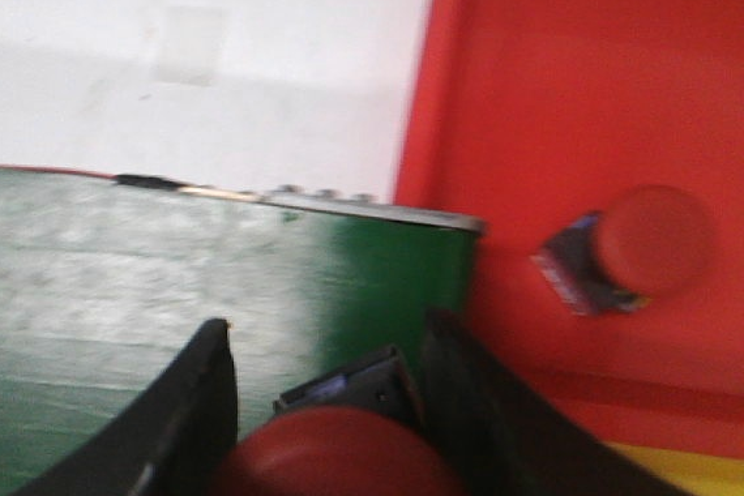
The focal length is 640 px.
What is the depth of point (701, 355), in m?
0.270
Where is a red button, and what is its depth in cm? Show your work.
Position in the image: (334, 466)
Edge pixels: (227, 462), (443, 462)
Span in pixels = 443 - 227 = 216 px
Real span ≈ 2.9 cm
Distance from the camera = focal length * real span / span in pixels = 640 * 2.9 / 216 = 8.6 cm
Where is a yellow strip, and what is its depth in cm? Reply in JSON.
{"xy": [678, 466], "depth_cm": 25.3}
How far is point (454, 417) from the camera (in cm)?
9.2
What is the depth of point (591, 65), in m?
0.309
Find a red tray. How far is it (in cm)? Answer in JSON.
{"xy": [535, 88], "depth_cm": 30.8}
